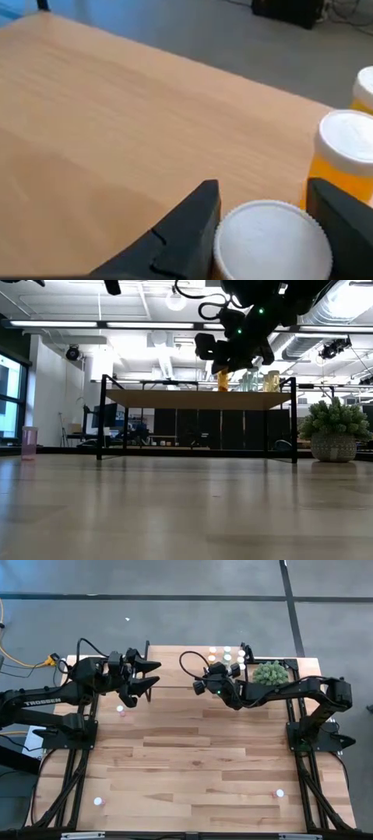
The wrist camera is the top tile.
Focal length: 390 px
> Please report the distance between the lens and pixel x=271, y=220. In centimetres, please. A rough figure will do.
I'd say 9 centimetres.
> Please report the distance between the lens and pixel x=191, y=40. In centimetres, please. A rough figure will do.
I'd say 233 centimetres.
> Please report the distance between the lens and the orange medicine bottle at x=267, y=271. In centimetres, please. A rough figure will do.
I'd say 8 centimetres.
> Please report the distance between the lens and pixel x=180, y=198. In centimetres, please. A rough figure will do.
I'd say 18 centimetres.
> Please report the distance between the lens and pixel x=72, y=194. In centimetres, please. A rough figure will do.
I'd say 18 centimetres.
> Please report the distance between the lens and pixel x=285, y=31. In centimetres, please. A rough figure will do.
I'd say 245 centimetres.
